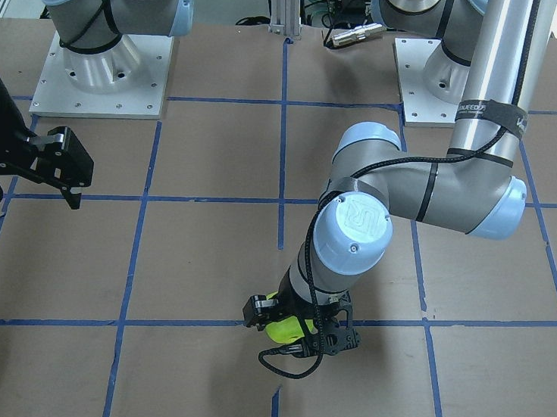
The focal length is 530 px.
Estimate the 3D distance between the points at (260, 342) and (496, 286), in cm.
41.1
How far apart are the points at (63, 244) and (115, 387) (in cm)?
27.5
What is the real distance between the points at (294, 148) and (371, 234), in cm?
54.7
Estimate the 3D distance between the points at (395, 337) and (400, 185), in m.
0.340
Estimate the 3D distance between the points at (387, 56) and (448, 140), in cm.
25.9
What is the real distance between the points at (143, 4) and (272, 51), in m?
0.326
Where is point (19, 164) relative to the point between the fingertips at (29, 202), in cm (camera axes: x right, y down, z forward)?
3.3, -2.7, -7.6
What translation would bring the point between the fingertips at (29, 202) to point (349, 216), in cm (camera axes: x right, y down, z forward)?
32.9, 1.6, -1.9
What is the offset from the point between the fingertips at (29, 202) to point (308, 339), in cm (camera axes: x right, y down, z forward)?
28.5, 15.7, 8.6
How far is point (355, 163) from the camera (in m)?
0.589
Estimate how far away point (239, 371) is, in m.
0.807
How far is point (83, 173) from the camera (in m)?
0.496
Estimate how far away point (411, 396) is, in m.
0.802
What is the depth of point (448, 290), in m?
0.898
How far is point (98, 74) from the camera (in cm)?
103.3
